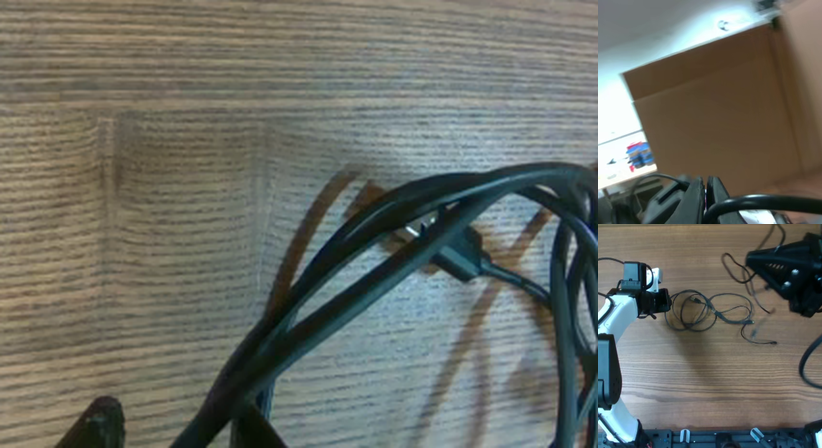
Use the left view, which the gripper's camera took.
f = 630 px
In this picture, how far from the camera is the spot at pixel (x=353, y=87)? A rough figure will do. It's 16 centimetres away.
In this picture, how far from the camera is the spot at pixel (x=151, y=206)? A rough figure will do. It's 13 centimetres away.
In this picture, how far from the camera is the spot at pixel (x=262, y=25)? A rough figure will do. It's 15 centimetres away.
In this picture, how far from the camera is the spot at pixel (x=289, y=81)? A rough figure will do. It's 15 centimetres away.
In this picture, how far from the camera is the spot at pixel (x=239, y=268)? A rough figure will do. It's 15 centimetres away.
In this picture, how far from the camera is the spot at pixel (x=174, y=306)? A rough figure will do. It's 14 centimetres away.
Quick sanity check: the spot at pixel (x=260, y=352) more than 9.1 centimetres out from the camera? Yes.
